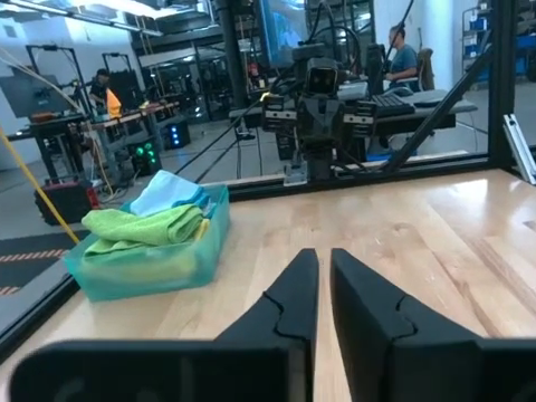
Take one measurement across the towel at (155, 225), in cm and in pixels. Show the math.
True size ~ 14.1 cm
Opposite edges: (93, 232), (201, 221)
Size in pixels = sqrt((201 - 93)**2 + (232 - 221)**2) = 109 px
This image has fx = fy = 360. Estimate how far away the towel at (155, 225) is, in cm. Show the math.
Depth = focal length * true size / size in pixels = 360 * 14.1 / 109 = 46.6 cm
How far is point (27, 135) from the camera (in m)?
3.467
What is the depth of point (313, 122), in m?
0.545
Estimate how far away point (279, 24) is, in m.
1.122
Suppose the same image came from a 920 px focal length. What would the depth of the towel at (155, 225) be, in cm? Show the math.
Depth = focal length * true size / size in pixels = 920 * 14.1 / 109 = 119.0 cm
